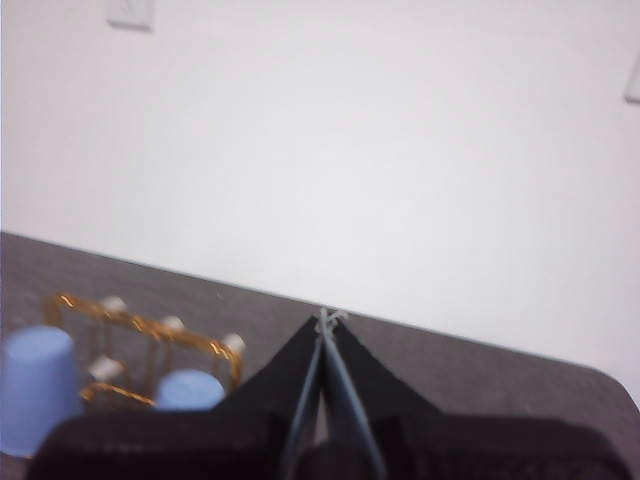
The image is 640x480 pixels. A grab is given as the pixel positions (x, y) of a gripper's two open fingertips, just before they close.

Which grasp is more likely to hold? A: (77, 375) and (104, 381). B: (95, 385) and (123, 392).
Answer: B

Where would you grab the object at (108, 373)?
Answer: [[86, 389], [125, 396]]

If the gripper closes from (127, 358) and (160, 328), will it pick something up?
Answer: Yes

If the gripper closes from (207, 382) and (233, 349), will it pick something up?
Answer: No

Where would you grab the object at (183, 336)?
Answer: [[112, 346], [137, 333]]

